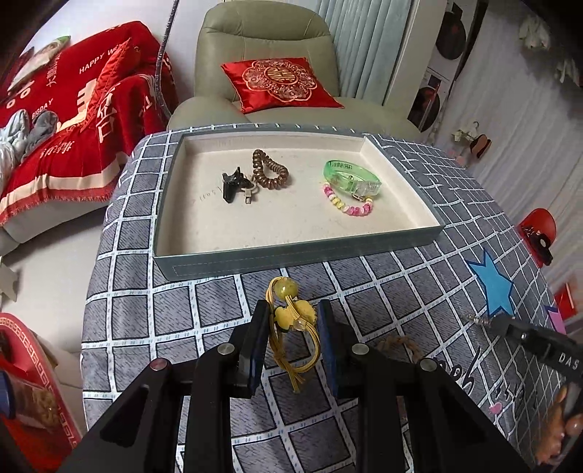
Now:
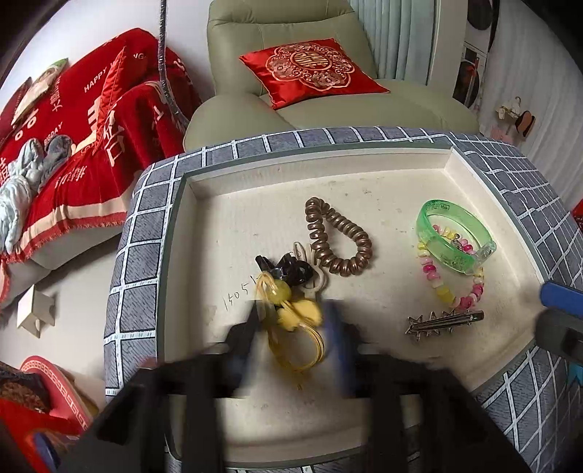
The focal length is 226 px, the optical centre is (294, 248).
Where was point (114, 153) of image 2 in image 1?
[104, 131]
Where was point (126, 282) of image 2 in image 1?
[131, 192]
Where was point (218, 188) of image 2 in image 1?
[201, 148]
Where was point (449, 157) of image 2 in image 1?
[363, 143]
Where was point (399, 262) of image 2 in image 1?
[308, 188]
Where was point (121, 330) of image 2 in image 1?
[123, 216]
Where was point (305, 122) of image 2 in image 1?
[264, 121]
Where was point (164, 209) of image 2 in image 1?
[161, 158]
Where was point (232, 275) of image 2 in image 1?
[206, 187]
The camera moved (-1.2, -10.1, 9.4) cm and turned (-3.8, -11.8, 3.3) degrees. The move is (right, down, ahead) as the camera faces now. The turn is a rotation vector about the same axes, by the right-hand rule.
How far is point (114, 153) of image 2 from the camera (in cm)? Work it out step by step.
Match in image 1: (104, 131)
Lens distortion: too large to triangulate
Depth ≈ 44.0 cm
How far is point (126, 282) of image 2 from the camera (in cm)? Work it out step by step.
Match in image 1: (131, 192)
Lens distortion: too large to triangulate
Depth ≈ 14.9 cm
